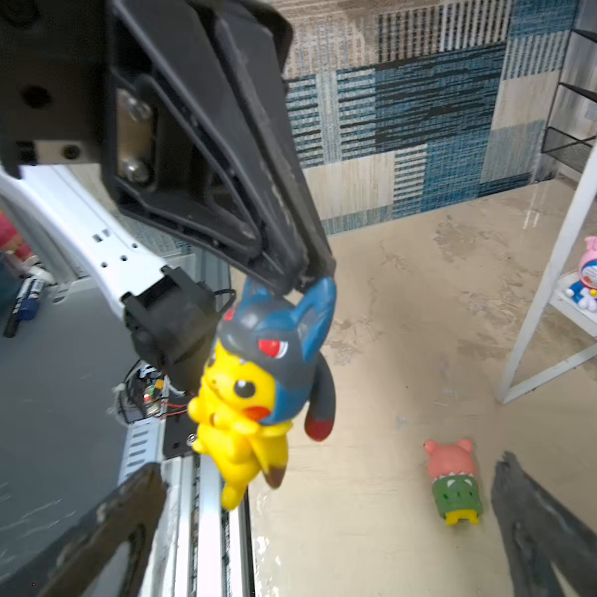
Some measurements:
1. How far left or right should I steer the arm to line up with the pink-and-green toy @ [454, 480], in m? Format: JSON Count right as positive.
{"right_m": 0.112}
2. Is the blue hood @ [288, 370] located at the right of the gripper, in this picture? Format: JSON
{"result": false}
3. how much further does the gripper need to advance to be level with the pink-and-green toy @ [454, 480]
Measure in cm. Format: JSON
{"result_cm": 13.1}
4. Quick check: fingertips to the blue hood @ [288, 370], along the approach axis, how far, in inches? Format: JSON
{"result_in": 0.6}
